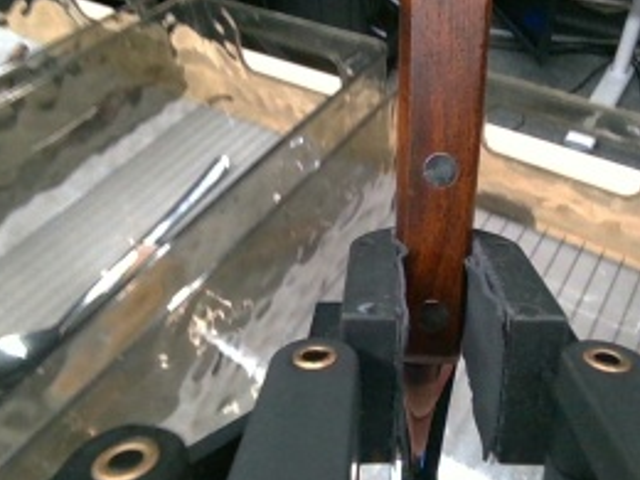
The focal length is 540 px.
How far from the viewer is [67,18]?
0.46m

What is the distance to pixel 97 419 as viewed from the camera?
0.18m

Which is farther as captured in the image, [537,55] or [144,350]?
[537,55]

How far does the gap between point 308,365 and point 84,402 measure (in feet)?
0.42

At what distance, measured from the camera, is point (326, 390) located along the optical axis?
64 mm

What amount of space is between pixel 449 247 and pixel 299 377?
38 millimetres

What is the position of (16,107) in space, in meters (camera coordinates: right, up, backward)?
(-0.159, 0.070, -0.299)

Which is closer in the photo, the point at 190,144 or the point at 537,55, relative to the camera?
the point at 190,144

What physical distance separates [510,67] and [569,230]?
4.719 ft

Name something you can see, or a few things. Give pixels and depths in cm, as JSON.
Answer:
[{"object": "wooden-handled fork", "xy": [446, 121], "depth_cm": 8.4}]

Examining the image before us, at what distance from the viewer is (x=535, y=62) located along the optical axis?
153.4 centimetres

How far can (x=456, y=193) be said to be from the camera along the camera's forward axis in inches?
3.44

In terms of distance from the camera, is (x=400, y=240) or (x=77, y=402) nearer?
(x=400, y=240)

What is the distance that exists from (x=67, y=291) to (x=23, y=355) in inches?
1.82

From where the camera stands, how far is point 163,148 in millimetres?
366

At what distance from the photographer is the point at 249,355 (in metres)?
0.24

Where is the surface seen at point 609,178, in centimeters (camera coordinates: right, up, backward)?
(14.0, 3.0, -24.4)

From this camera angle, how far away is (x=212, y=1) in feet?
1.11
